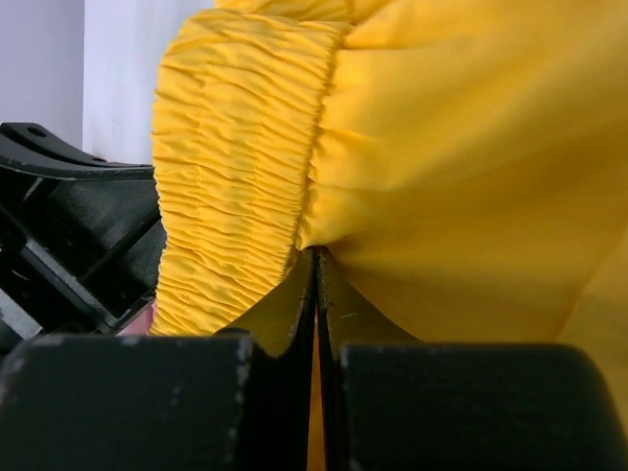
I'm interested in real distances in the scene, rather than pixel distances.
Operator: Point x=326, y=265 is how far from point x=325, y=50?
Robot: Roughly 7.0 cm
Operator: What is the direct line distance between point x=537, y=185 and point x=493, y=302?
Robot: Roughly 4.1 cm
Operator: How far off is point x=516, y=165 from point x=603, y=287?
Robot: Roughly 4.4 cm
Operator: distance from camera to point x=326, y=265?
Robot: Roughly 12.9 cm
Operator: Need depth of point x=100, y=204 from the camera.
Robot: Roughly 17.0 cm
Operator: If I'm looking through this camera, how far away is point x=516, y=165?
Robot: Roughly 12.5 cm
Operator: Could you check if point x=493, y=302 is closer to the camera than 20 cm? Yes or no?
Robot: Yes
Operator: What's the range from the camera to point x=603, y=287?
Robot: Roughly 11.9 cm
